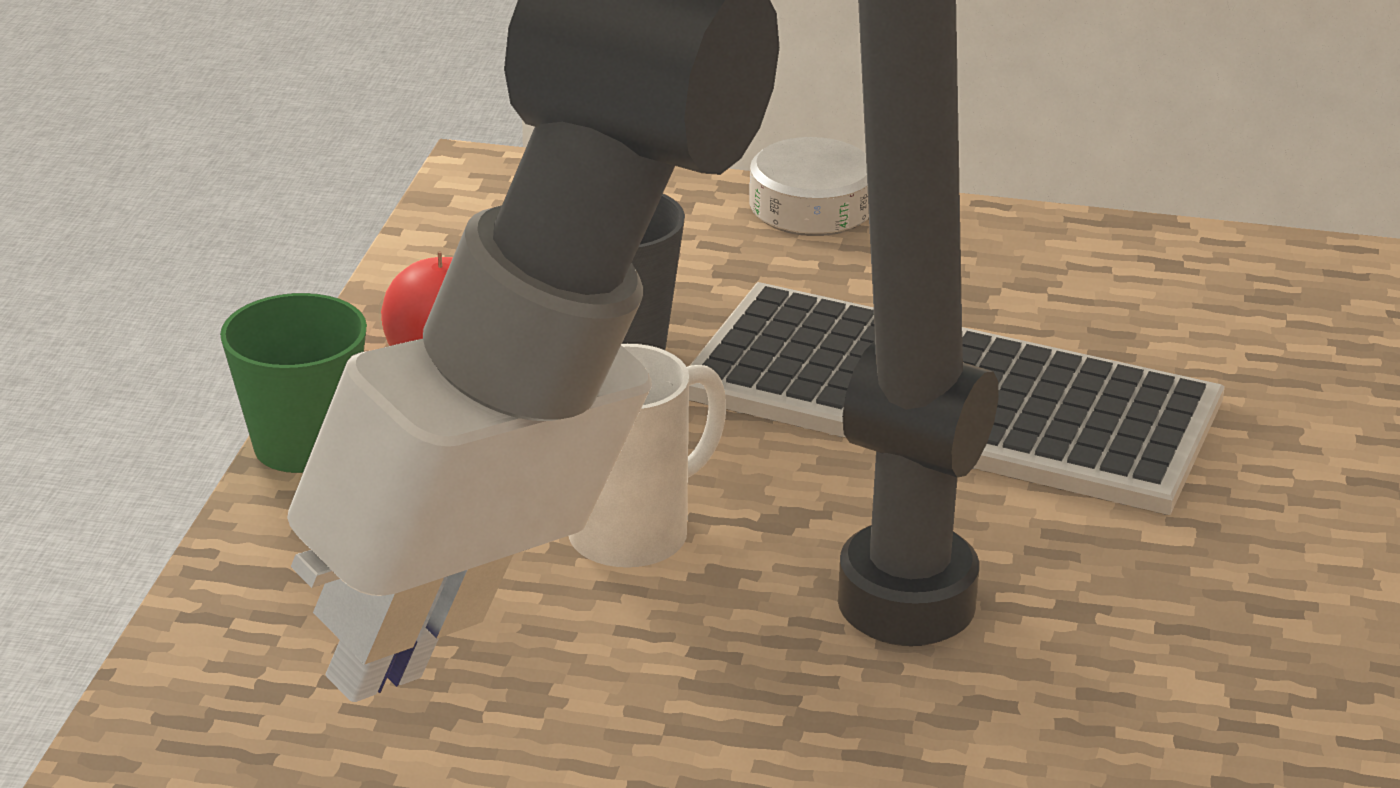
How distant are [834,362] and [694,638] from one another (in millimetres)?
261

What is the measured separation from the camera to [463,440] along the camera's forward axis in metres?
0.740

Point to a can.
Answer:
[810, 186]

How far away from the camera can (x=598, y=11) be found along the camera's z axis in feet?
2.300

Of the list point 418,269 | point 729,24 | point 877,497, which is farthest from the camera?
point 418,269

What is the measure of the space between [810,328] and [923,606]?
0.300m

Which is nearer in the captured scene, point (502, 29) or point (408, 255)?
point (408, 255)

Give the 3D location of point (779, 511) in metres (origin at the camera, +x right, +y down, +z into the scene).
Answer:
(0.044, 0.066, 1.389)

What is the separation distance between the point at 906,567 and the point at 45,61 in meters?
2.635

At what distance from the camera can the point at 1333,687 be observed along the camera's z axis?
1.265 metres

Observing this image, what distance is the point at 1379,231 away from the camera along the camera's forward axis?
6.405 ft

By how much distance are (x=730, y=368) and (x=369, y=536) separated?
0.747m

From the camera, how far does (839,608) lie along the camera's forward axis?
51.50 inches

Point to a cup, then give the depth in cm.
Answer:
(289, 391), 137.4 cm

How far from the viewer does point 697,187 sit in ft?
5.623

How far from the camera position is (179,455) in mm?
2764

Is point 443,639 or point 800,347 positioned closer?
point 443,639

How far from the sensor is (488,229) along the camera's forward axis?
753 mm

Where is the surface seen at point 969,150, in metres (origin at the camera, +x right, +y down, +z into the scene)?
(0.215, -0.195, 1.985)
